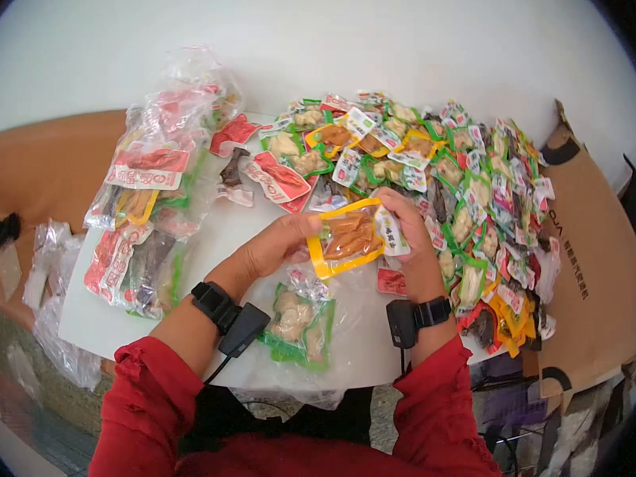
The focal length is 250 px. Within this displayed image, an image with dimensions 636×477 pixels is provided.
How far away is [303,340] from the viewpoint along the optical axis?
302 mm

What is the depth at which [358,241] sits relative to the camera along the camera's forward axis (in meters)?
0.305

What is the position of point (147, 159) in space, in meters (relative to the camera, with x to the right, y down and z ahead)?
(-0.249, -0.118, 0.282)

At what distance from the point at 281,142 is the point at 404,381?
49.4 centimetres

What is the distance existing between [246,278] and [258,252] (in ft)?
0.119

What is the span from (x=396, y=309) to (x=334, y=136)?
0.351m

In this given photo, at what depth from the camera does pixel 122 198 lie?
0.851ft

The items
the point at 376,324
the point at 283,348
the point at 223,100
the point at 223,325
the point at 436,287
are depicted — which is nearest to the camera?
the point at 223,325

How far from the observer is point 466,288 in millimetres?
401

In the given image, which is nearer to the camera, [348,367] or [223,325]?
[223,325]

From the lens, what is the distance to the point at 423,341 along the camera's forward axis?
1.007 ft

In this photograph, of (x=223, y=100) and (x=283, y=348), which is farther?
(x=223, y=100)

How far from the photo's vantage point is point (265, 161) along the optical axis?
451 millimetres

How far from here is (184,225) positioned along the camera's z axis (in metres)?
0.301

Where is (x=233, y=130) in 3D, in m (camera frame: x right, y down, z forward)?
(-0.183, -0.240, 0.478)

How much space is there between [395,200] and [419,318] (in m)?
0.168

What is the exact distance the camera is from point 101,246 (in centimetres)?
24.3

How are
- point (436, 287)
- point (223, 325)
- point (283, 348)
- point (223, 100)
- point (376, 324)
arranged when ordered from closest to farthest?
point (223, 325) → point (283, 348) → point (436, 287) → point (376, 324) → point (223, 100)

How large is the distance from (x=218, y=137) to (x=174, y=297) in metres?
0.360

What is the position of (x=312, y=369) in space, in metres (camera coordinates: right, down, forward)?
(-0.004, 0.162, 0.271)

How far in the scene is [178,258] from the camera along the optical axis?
0.946 ft

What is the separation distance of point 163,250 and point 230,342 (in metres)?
0.150

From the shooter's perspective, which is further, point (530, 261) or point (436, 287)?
point (530, 261)
